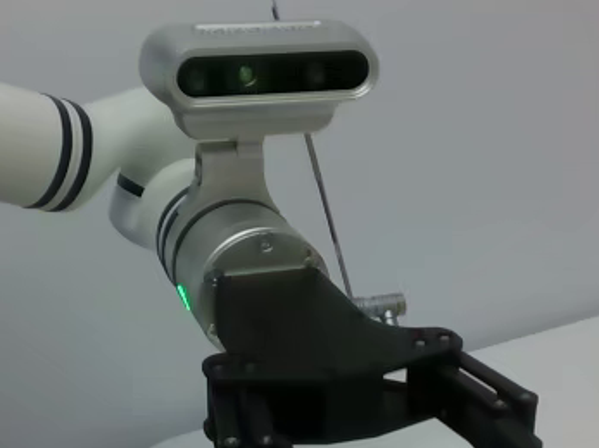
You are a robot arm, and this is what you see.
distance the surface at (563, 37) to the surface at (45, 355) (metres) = 0.474
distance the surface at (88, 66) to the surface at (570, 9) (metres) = 0.370
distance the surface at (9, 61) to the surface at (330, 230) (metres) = 0.279
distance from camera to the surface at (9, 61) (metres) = 0.787
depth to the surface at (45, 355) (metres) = 0.821
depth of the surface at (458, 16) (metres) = 0.819
